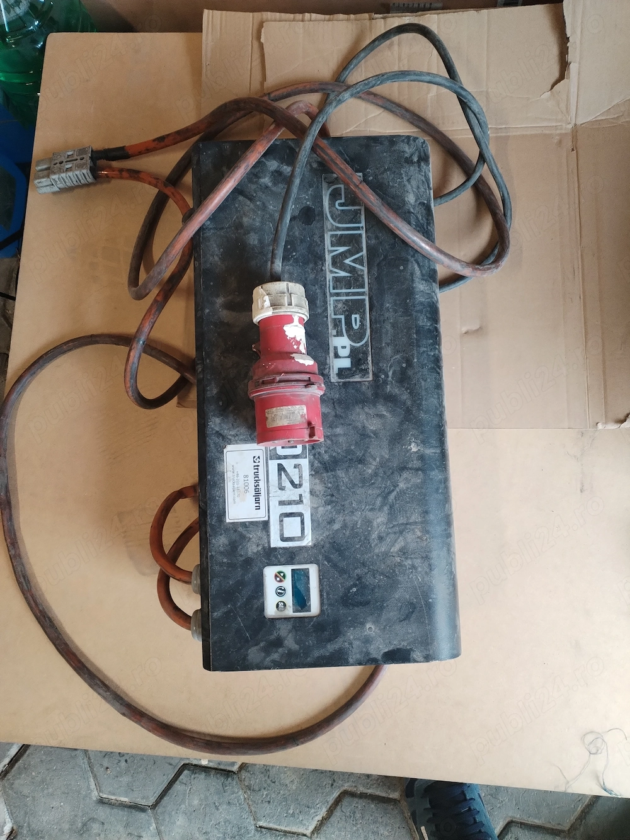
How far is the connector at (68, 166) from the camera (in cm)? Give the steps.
Edge pixels: (34, 176), (93, 164)
True size ~ 8.8 cm
Apparent size = sqrt((93 - 34)**2 + (176 - 164)**2) = 60 px
Focal length ~ 630 px
Depth = focal length * true size / apparent size = 630 * 8.8 / 60 = 92.4 cm
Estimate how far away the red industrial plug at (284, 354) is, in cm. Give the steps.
Edge pixels: (286, 281), (286, 445)
True size ~ 15.8 cm
Apparent size = 445 - 281 = 164 px
Depth = focal length * true size / apparent size = 630 * 15.8 / 164 = 60.7 cm
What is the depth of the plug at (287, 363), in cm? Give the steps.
Edge pixels: (287, 282), (286, 445)
True size ~ 15.8 cm
Apparent size = sqrt((287 - 286)**2 + (445 - 282)**2) = 163 px
Depth = focal length * true size / apparent size = 630 * 15.8 / 163 = 61.1 cm
